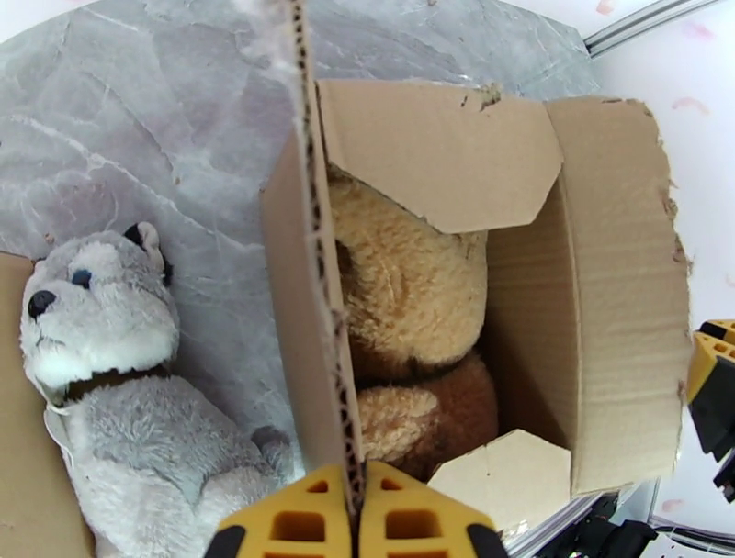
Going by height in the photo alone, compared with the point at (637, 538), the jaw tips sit higher.
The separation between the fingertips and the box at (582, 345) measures 14.9 cm.
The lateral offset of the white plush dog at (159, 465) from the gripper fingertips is 9.9 cm to the left.
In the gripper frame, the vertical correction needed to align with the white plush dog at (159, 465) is 6.2 cm down.
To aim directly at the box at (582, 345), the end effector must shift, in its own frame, down.
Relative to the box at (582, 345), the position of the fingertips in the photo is lower.
